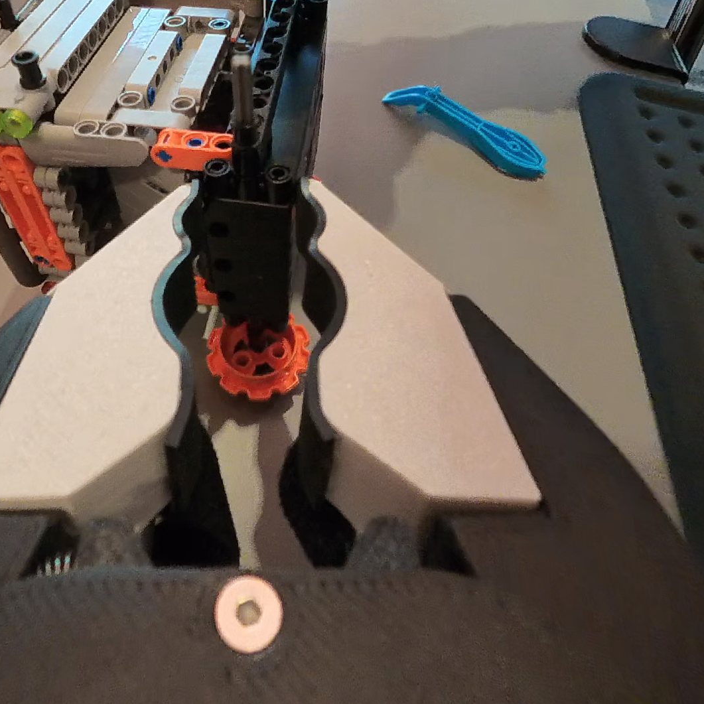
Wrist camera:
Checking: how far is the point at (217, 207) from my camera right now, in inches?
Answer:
4.9 inches
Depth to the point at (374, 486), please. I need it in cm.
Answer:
7.3 centimetres
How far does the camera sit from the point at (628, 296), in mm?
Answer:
285 millimetres
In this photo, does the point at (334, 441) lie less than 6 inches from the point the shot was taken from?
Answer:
yes
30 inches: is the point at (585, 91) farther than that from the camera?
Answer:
no
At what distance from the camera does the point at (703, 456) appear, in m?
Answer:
0.243 metres
